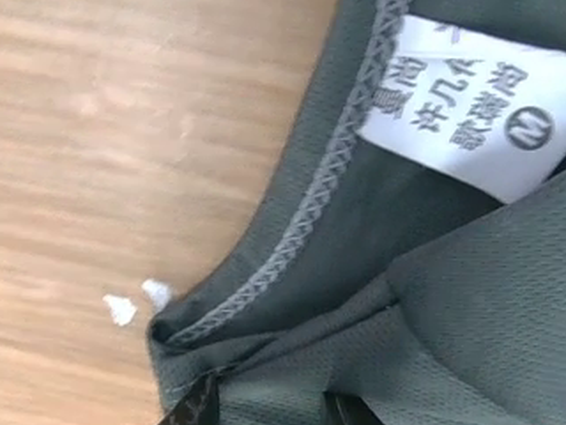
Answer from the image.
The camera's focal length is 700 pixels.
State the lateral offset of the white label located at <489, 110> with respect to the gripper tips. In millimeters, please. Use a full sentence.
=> The lateral offset of the white label located at <489, 110> from the gripper fingertips is 34 mm to the right.
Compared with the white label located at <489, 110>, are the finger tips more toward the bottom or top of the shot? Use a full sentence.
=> The finger tips are nearer the bottom of the shot than the white label located at <489, 110>.
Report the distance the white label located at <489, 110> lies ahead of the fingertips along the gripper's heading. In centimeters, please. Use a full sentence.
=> The axial distance from the jaws to the white label located at <489, 110> is 0.9 cm.
